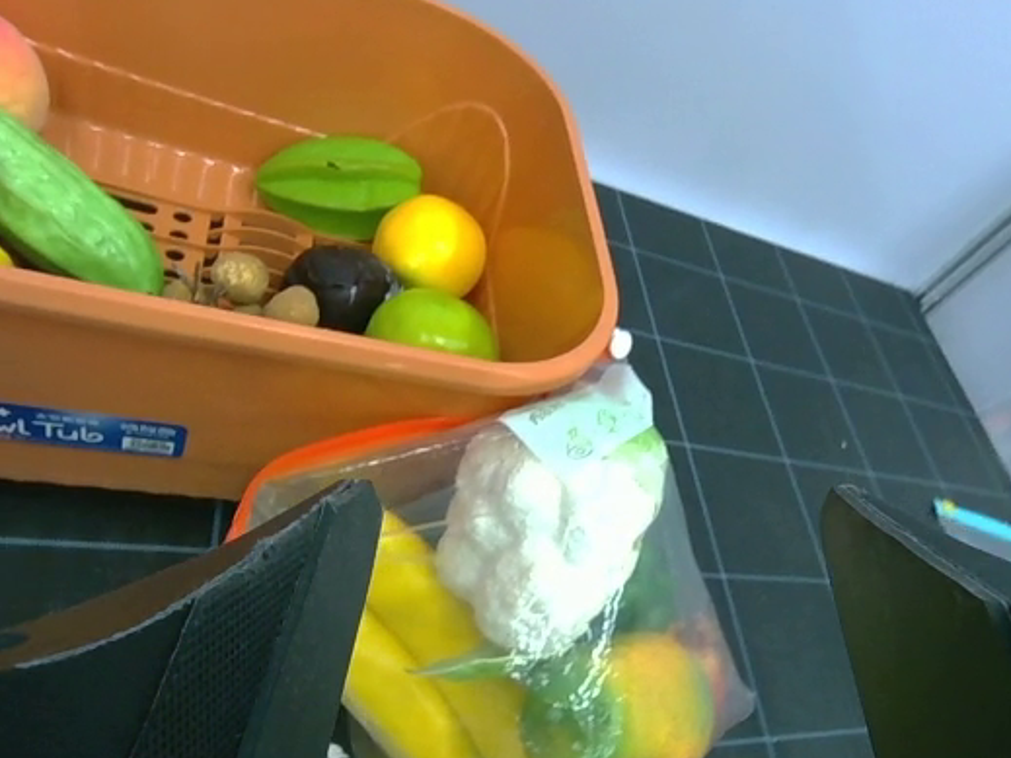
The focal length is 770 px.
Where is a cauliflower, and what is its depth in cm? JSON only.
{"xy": [540, 544], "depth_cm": 28.5}
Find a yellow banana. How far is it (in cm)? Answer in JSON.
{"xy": [396, 706], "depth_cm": 29.1}
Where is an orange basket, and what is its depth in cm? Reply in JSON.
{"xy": [193, 57], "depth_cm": 42.8}
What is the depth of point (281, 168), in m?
0.46
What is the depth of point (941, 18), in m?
0.69
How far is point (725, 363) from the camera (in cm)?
67.6
